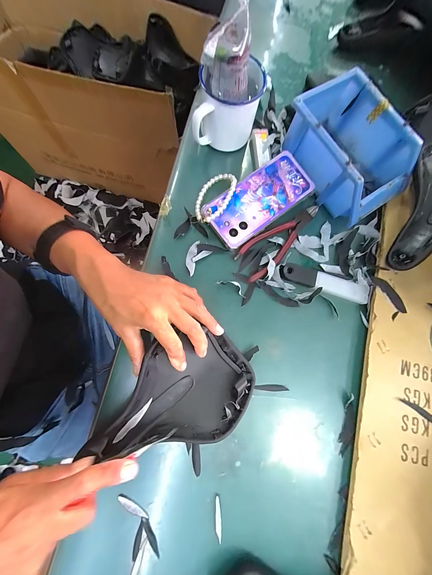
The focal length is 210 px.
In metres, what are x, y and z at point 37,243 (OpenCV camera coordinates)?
(-0.216, -0.054, 0.253)

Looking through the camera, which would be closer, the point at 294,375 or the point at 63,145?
the point at 294,375

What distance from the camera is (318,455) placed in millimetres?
271

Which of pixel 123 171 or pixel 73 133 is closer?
pixel 73 133

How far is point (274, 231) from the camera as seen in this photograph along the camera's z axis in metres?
0.313

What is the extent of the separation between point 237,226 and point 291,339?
0.180m

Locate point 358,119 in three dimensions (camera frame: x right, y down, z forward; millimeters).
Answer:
(215, -253, 316)

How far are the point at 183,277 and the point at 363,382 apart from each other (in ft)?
0.916

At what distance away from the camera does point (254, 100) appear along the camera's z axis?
10.48 inches

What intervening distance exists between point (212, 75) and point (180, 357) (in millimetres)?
367

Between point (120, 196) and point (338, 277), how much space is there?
970 mm

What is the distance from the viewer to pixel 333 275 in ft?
1.020

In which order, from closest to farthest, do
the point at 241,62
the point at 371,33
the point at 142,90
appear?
the point at 241,62, the point at 371,33, the point at 142,90

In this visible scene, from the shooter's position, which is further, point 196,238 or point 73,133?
point 73,133

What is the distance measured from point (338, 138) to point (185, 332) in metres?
0.400

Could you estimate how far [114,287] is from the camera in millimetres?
214

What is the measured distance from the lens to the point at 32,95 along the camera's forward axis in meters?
0.601

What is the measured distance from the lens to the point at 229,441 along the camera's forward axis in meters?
0.262

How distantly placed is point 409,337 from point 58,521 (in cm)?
42.9

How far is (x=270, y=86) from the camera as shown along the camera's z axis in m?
0.327

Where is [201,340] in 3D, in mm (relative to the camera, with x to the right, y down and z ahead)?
(-16, 59, 234)

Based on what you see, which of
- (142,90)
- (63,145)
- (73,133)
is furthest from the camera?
(63,145)

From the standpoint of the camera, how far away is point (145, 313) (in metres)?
0.208
